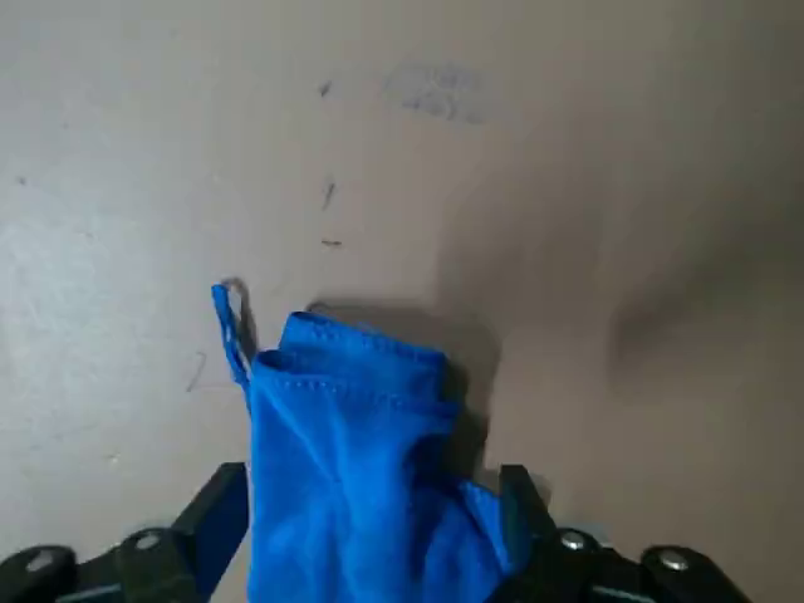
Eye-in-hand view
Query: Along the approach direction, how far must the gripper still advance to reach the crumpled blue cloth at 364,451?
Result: Looks like 2.3 cm.
